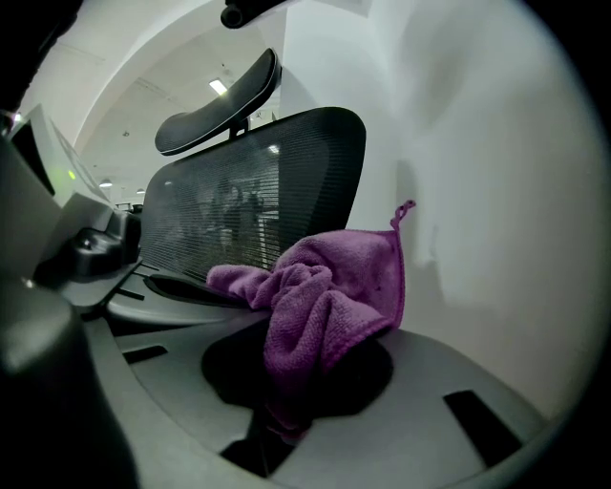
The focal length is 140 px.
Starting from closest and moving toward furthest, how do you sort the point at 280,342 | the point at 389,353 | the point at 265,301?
the point at 389,353, the point at 280,342, the point at 265,301

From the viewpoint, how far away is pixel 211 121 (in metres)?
0.18

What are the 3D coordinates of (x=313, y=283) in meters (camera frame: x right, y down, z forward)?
(0.006, 0.026, 0.084)

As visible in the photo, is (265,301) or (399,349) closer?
(399,349)

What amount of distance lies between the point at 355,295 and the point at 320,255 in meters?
0.04

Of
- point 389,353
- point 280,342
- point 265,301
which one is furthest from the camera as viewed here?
point 265,301

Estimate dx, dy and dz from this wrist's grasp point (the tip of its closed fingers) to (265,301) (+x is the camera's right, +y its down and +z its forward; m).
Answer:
(-0.021, -0.007, -0.007)

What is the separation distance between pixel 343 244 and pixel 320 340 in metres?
0.06

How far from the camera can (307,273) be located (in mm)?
94

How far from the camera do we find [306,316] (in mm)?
77

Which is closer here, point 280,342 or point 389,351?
point 389,351

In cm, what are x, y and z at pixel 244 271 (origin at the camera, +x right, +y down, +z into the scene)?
(-5.1, 2.8, 11.8)

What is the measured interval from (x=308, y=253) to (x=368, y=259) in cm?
4.3

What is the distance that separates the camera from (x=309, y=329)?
0.07 metres

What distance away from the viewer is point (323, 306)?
7.6 centimetres

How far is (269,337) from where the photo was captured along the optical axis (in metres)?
0.07

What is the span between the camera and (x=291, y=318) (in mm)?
75

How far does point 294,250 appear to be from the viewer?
105mm

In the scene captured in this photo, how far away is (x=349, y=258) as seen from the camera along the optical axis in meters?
0.10

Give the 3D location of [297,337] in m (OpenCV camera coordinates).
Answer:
(-0.003, 0.055, 0.071)

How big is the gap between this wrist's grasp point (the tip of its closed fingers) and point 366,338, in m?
0.06

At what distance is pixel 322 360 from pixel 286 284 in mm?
51

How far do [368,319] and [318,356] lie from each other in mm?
34

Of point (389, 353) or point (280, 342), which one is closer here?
point (389, 353)

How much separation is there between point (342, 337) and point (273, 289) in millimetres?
58
